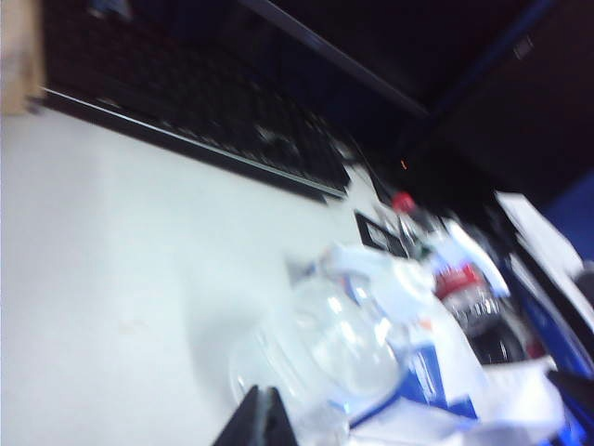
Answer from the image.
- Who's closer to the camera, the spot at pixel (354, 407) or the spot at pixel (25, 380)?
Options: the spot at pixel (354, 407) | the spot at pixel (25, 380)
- the spot at pixel (25, 380)
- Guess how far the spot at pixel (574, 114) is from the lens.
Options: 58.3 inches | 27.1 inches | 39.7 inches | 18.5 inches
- 27.1 inches
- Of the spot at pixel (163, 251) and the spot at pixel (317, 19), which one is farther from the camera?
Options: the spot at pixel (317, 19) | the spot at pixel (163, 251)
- the spot at pixel (317, 19)
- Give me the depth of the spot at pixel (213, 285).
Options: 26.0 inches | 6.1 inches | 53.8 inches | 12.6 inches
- 12.6 inches
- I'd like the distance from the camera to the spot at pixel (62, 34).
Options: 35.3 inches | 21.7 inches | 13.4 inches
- 13.4 inches
